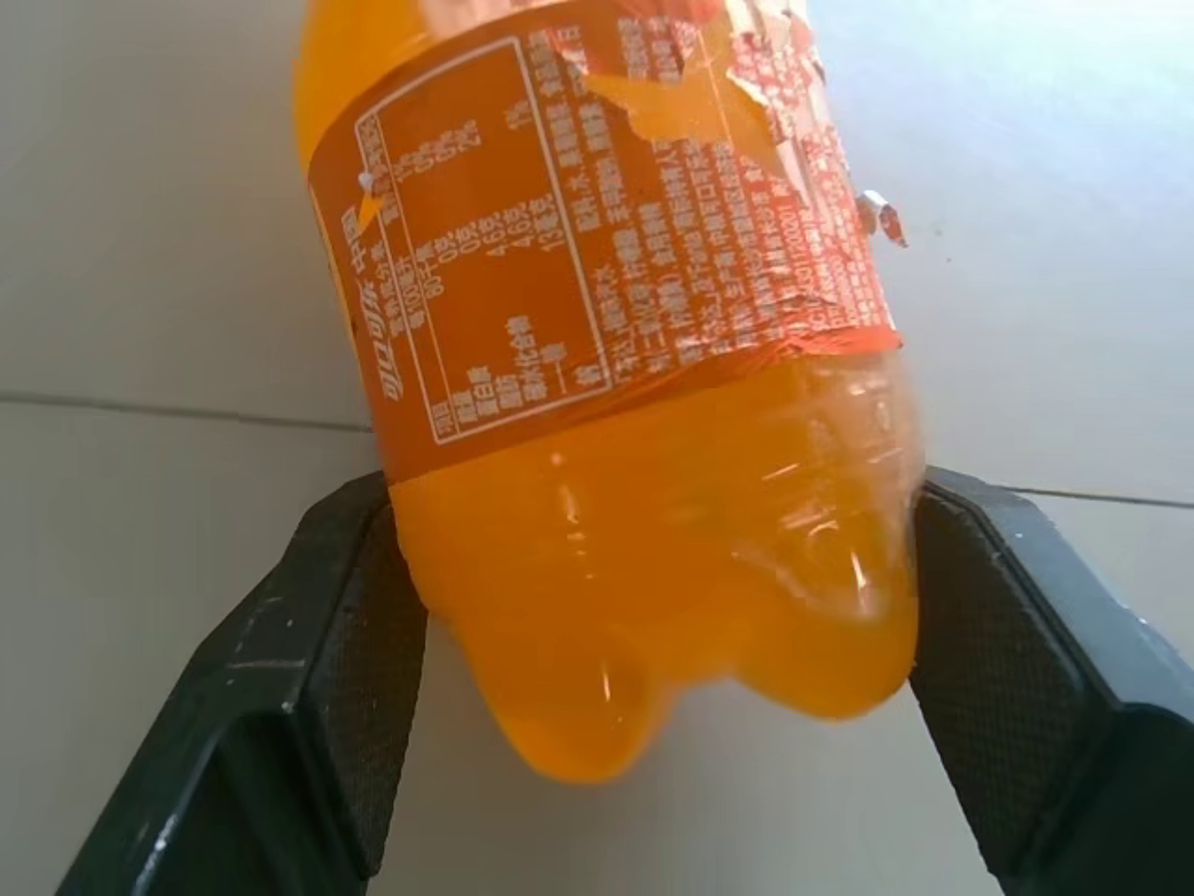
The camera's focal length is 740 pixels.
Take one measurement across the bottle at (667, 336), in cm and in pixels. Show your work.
Physical span: about 5.3 cm
Edges: (374, 411), (877, 283)
Span in pixels = sqrt((877 - 374)^2 + (411 - 283)^2) = 519 px
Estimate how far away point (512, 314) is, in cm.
6.6
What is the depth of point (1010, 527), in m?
0.072
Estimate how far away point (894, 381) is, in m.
0.077
